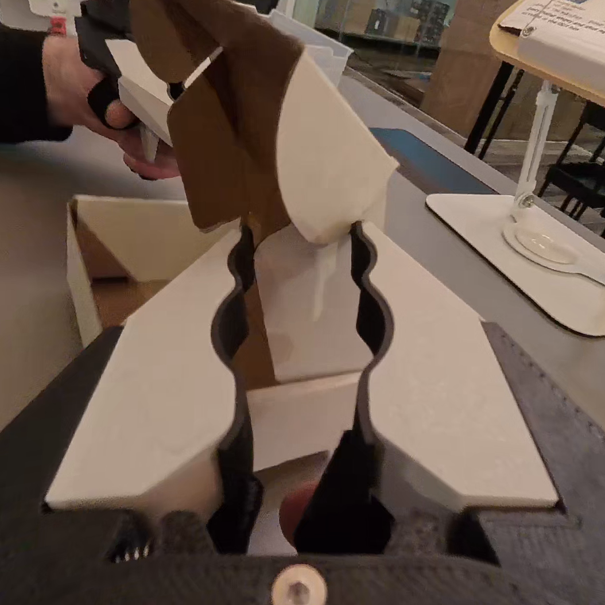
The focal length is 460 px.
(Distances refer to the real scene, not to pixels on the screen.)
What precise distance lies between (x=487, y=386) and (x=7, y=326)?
258 millimetres

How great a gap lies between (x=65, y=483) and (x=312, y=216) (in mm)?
86

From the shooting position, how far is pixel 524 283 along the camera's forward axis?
0.404 metres

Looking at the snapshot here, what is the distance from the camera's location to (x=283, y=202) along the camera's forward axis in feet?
0.395

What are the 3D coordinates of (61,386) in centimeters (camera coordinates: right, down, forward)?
(-4.1, 1.4, 8.0)

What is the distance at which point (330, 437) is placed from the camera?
210mm

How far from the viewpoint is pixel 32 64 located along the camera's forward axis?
34.2 centimetres

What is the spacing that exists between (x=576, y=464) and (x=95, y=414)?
0.073m

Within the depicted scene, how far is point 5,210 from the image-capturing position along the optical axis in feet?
1.075

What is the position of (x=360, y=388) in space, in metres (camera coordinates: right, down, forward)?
(0.010, 0.014, 0.080)

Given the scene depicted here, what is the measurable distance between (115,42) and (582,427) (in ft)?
1.023

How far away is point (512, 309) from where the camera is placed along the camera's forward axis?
0.376 m

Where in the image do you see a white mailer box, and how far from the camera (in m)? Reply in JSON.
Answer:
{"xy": [111, 249], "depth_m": 0.266}

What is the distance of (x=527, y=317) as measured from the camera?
1.221ft

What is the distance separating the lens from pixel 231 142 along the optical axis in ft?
0.429
